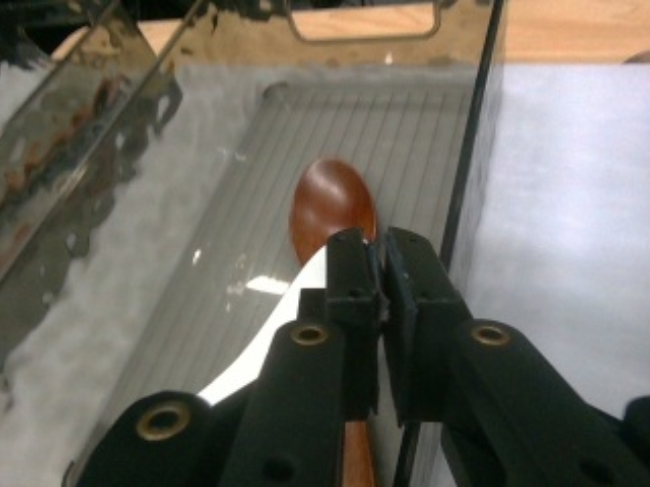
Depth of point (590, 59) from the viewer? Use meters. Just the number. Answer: 0.260
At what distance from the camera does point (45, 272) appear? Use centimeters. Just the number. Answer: 17.3
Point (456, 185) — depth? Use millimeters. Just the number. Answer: 124
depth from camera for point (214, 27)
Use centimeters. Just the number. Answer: 23.9
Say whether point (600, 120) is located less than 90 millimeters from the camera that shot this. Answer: no
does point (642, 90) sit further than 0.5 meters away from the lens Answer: no
